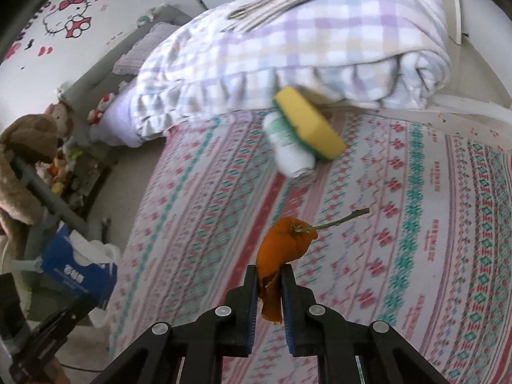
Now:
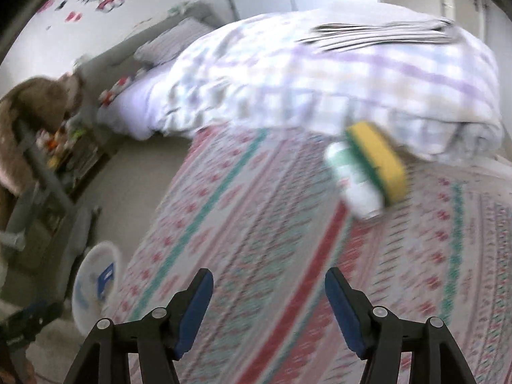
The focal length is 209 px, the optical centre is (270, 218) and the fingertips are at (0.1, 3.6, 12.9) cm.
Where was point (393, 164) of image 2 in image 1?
[315, 121]
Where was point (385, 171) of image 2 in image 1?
[302, 130]
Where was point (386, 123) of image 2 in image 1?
[312, 82]
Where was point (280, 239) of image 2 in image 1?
[227, 212]
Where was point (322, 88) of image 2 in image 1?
[248, 67]
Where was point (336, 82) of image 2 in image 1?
[258, 58]
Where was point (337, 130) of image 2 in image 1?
[268, 102]
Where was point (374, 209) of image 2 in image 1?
[300, 169]
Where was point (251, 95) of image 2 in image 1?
[197, 90]
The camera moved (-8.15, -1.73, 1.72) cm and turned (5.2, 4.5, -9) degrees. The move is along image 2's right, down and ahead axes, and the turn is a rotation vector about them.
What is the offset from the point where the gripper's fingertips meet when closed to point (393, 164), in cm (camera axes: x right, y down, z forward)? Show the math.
Same point in image 1: (315, 121)
Lens distortion: too large to triangulate
Depth by eye ≈ 16.8 cm
Right of the camera ≈ 11.7 cm
Down from the camera ≈ -5.1 cm
Offset = (right, down, depth) - fingertips = (11.7, -5.1, 16.8) - (0.1, 3.6, 12.9) = (11.6, -8.7, 3.9) cm
Between the fingers? no
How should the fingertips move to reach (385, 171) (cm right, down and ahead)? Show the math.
Same point in image 1: (302, 130)
Lens distortion: too large to triangulate
Depth by eye ≈ 17.1 cm
Right of the camera ≈ 10.8 cm
Down from the camera ≈ -4.4 cm
Offset = (right, down, depth) - fingertips = (10.8, -4.4, 17.1) - (0.1, 3.6, 12.9) = (10.7, -8.0, 4.2) cm
Between the fingers? no
